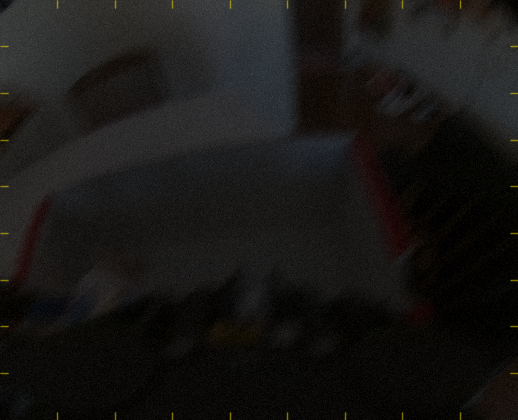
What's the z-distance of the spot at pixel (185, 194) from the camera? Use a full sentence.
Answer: From where the picture was taken, the spot at pixel (185, 194) is about 189 mm away.
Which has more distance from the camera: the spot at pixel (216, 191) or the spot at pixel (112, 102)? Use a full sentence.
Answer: As for the spot at pixel (112, 102) and the spot at pixel (216, 191), the farther away is the spot at pixel (112, 102).
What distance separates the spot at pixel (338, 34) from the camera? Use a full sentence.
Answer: The spot at pixel (338, 34) is at a depth of 2095 mm.
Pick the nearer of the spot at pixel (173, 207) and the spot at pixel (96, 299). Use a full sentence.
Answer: Comparing the spot at pixel (173, 207) with the spot at pixel (96, 299), the nearer to the camera is the spot at pixel (96, 299).
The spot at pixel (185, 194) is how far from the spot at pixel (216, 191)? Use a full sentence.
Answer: Between the spot at pixel (216, 191) and the spot at pixel (185, 194), the distance is 26 mm.
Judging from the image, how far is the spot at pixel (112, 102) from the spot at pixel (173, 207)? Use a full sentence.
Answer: Between the spot at pixel (112, 102) and the spot at pixel (173, 207), the distance is 1102 mm.
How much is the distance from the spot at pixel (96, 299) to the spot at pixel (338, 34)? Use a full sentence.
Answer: The distance from the spot at pixel (96, 299) to the spot at pixel (338, 34) is 3187 mm.
